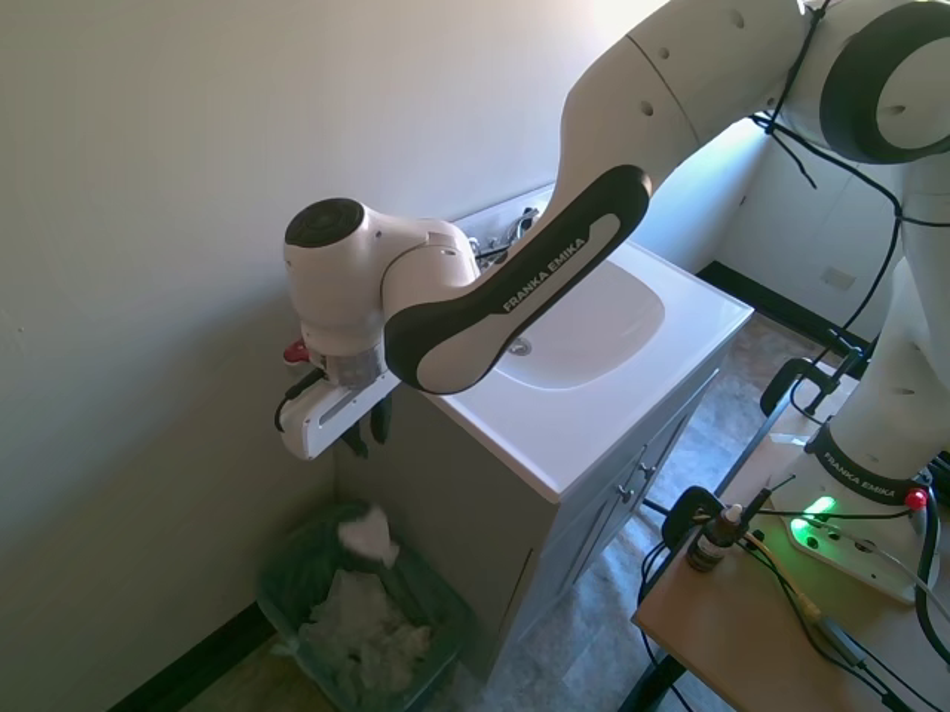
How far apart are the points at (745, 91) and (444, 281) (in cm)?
27.2
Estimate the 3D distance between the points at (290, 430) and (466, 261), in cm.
25.3
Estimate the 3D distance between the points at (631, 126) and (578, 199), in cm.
6.7
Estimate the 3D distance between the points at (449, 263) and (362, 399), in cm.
21.7
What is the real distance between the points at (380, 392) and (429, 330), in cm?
23.4
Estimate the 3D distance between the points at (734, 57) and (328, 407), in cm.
47.7
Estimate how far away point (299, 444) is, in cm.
61.1
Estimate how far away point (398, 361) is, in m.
0.49
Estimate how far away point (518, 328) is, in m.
0.49
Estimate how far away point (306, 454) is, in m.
0.63
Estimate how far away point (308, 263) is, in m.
0.50
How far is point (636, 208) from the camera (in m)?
0.46
